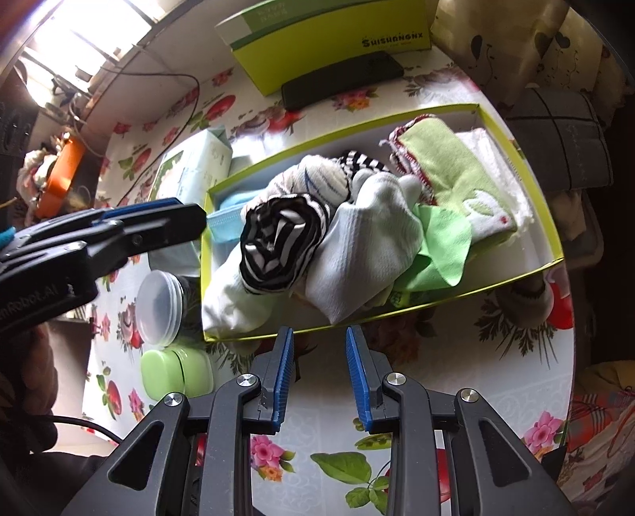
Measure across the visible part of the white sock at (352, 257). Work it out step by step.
Physical span ≈ 8.0 cm
Endpoints: (310, 301), (407, 203)
Span in the image = √((407 - 310)² + (301 - 203)²) = 138 px
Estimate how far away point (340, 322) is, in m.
0.143
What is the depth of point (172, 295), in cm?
17.7
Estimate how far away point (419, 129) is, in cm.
15.1
